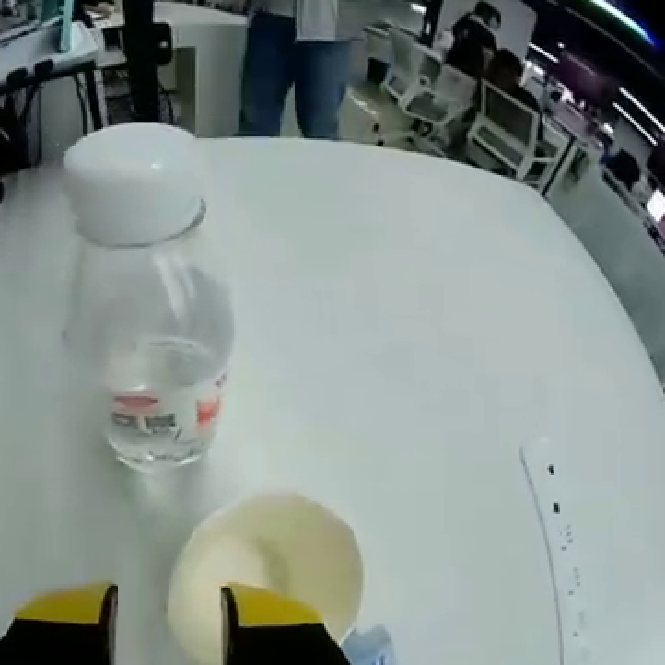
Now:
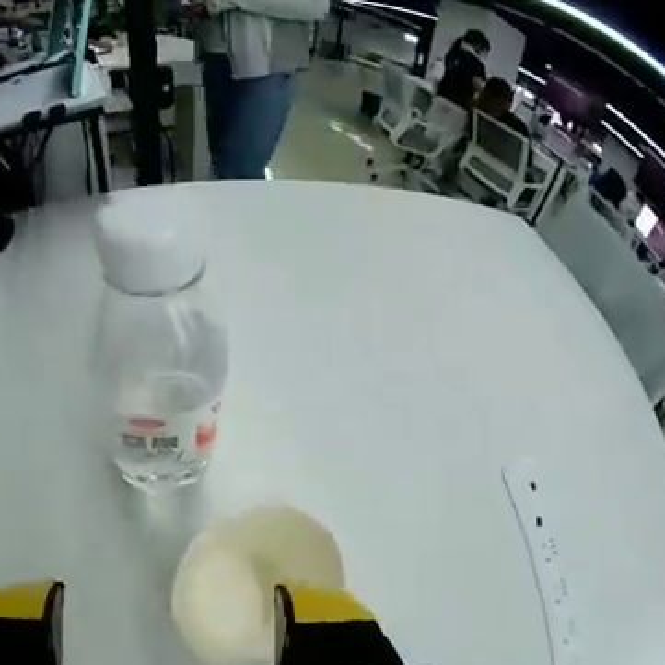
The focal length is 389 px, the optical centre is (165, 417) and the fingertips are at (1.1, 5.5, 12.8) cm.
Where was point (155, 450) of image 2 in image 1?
[150, 430]
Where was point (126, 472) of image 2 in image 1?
[119, 452]
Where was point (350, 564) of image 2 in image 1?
[364, 553]
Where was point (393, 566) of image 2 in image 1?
[407, 555]
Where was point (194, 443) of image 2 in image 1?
[195, 420]
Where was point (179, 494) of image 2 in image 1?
[180, 473]
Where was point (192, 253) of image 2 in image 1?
[186, 196]
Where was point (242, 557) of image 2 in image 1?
[249, 545]
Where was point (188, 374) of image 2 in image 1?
[186, 341]
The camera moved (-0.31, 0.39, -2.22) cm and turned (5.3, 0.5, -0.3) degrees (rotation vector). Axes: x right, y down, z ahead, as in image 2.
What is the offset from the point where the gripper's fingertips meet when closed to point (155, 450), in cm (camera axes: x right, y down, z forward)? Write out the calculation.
Match in image 1: (150, 430)
Lens distortion: small
With the camera's turn undone = (150, 430) rotated by (-5.3, -0.5, 0.3) degrees = (146, 466)
Shift in y = 466 - 450 = 16 px
Pixels from centre = 466 - 417 = 49 px
Depth = (focal length · move down - pixels from centre · move ahead) / shift = (389 · 0.39 - 49 · (-2.22)) / 16 = (151.71 - (-108.78)) / 16 = 260.49 / 16 = 16.3 cm
Right of the camera = (x - centre x) · depth / focal length = (155 - 165) · 16.3 / 389 = -0.4 cm
Down from the camera = (y - centre y) · depth / focal length = (450 - 417) · 16.3 / 389 = 1.4 cm
From the fingertips = (right, down, depth) - fingertips = (-0.4, 1.4, 16.3) - (1.1, 5.5, 12.8) = (-1.5, -4.1, 3.5) cm
Between the fingers? no
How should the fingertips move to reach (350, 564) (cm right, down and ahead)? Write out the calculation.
Match in image 1: (364, 553)
Lens distortion: too large to triangulate
Estimated depth ≈ 21.4 cm
Right of the camera ≈ 11.7 cm
Down from the camera ≈ 9.4 cm
From the fingertips = (right, down, depth) - fingertips = (11.7, 9.4, 21.4) - (1.1, 5.5, 12.8) = (10.6, 3.9, 8.6) cm
Between the fingers? no
